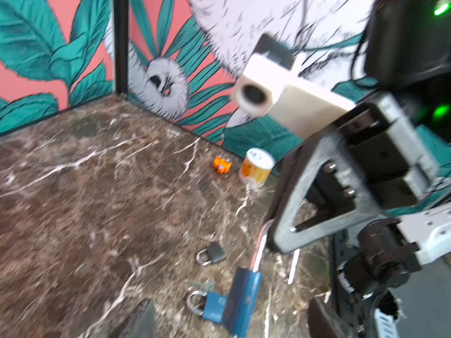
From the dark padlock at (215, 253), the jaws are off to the right as seen in the photo.
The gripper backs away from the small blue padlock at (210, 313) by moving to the right.
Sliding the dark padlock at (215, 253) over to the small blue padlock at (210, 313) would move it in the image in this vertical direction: down.
